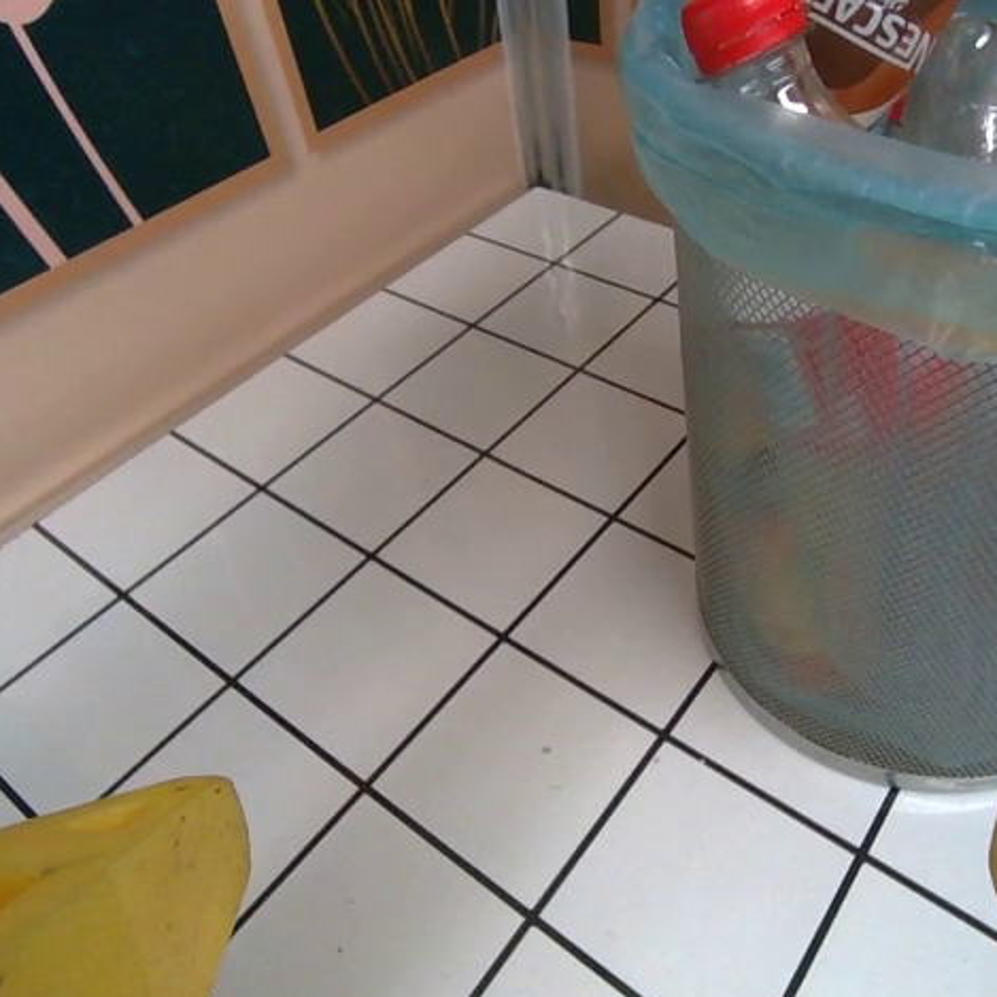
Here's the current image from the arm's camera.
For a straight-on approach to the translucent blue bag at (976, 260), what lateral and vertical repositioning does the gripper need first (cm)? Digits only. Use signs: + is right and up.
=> [6.9, 4.5]
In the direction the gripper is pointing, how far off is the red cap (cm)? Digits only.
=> 18.8
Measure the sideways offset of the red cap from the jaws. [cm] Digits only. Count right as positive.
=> 2.7
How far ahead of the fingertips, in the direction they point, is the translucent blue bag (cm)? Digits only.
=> 9.7
